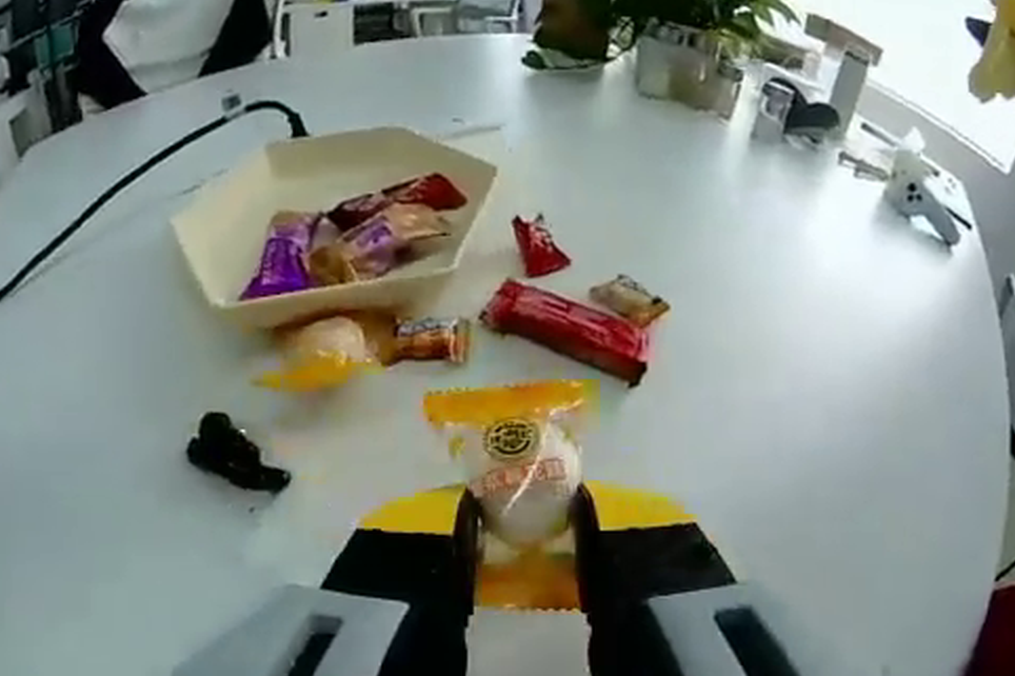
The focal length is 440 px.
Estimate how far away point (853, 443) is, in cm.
18.0
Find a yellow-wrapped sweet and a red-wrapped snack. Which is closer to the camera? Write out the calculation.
Yellow-wrapped sweet: pixel (508, 432), depth ~ 11.0 cm
Red-wrapped snack: pixel (569, 327), depth ~ 20.8 cm
Compare the depths: 11.0 < 20.8
Closer: yellow-wrapped sweet
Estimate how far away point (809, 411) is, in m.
0.196
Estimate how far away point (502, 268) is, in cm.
25.7
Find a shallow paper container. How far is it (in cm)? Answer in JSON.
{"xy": [312, 173], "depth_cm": 30.7}
